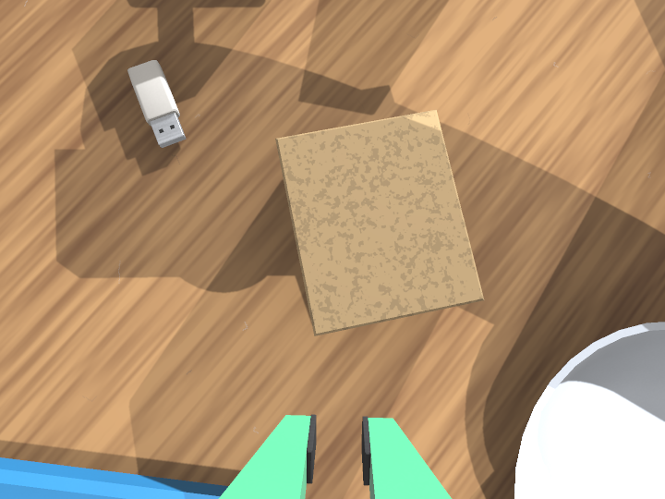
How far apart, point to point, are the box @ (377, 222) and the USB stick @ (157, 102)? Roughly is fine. 5 inches
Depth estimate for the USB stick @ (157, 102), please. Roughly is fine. 8 inches
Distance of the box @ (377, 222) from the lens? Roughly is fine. 6 inches
